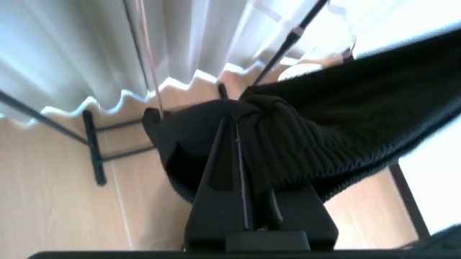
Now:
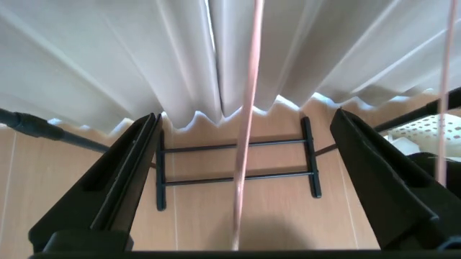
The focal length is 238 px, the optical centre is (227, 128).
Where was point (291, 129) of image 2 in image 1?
[212, 97]
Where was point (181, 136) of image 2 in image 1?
[112, 116]
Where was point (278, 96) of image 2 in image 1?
[197, 71]
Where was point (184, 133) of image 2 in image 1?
[115, 113]
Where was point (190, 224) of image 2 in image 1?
[133, 192]
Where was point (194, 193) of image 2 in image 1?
[132, 164]
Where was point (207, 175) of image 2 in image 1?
[142, 147]
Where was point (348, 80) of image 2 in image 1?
[249, 48]
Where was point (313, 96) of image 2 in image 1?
[226, 66]
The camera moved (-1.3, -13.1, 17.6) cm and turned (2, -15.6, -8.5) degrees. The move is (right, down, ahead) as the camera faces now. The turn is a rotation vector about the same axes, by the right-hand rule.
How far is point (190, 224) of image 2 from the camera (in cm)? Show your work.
Match in image 1: (133, 192)
Lens distortion: small
Without the rotation = (133, 192) rotated by (-2, 15.6, 8.5) degrees = (193, 187)
Shift in y = 187 - 224 = -37 px
Pixels from centre = 187 - 128 = 59 px
Depth = (focal length * move down - pixels from centre * move ahead) / shift = (238 * (-13.1) - 59 * 17.6) / (-37) = (-3117.8 - 1038.4) / (-37) = -4156.2 / (-37) = 112.3 cm
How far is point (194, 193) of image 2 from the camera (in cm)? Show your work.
Match in image 1: (132, 164)
Lens distortion: small
Without the rotation = (132, 164) rotated by (-2, 15.6, 8.5) degrees = (196, 161)
Shift in y = 161 - 193 = -32 px
Pixels from centre = 161 - 128 = 33 px
Depth = (focal length * move down - pixels from centre * move ahead) / shift = (238 * (-13.1) - 33 * 17.6) / (-32) = (-3117.8 - 580.8) / (-32) = -3698.6 / (-32) = 115.6 cm
